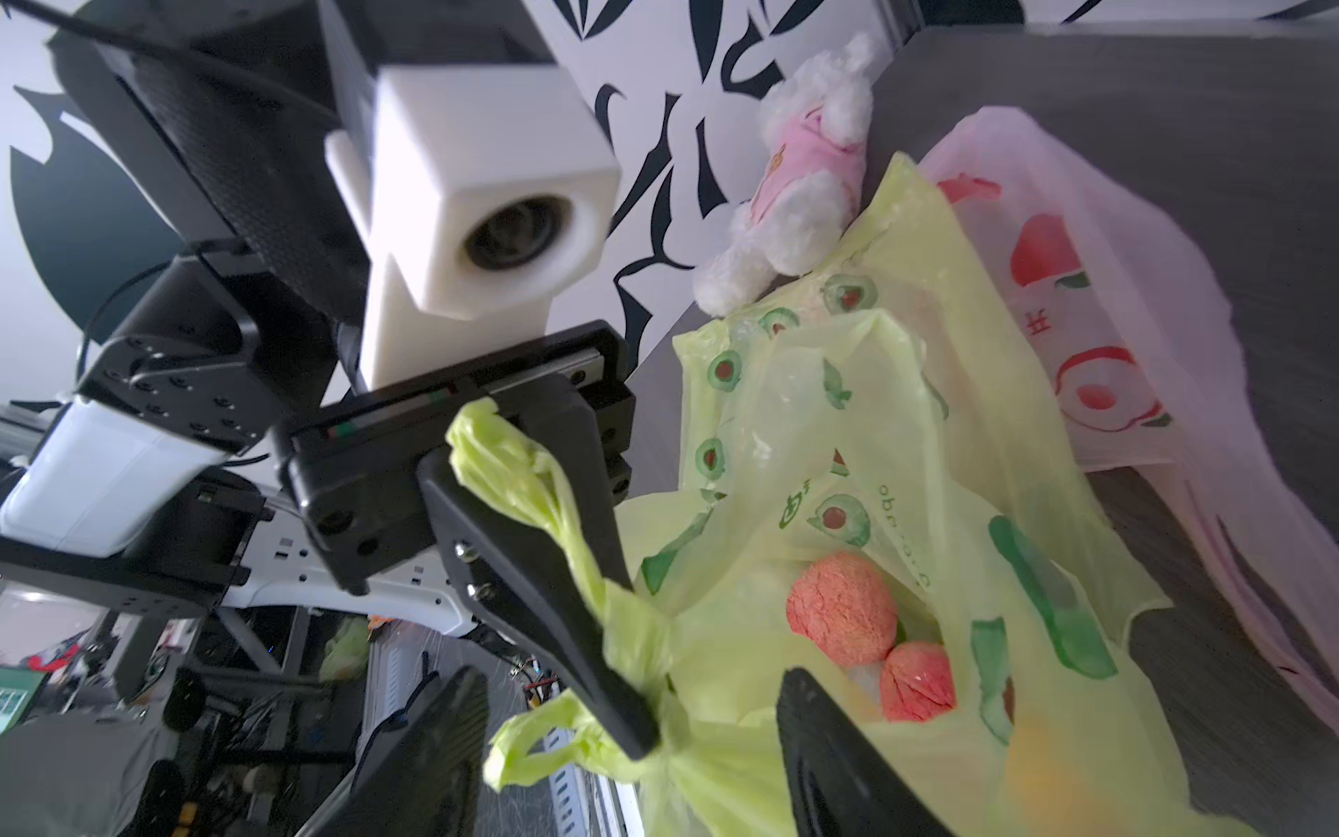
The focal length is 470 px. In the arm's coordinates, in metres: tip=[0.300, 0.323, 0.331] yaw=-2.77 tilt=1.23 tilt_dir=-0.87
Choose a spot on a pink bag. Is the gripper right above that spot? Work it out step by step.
Pink bag: at (1104, 280)
Spot straight below the gripper: (732, 708)
Offset right in the image: about 0.154 m
Offset up in the image: about 0.215 m
Image right, in the arm's axes = (cos(yaw), sin(yaw)) = (cos(-2.77), sin(-2.77)) = (-0.932, -0.363)
Image up, in the arm's axes = (-sin(yaw), cos(yaw)) = (0.363, -0.932)
Move = offset right * image right + offset up * image up = 0.154 * (-0.932, -0.363) + 0.215 * (0.363, -0.932) = (-0.065, -0.256) m
New position = tip + move = (0.300, 0.323) + (-0.065, -0.256) = (0.235, 0.067) m
Distance to move = sqrt((-0.065)^2 + (-0.256)^2) = 0.264 m
Lined up (within 0.02 m)? 0.264 >= 0.02, so no
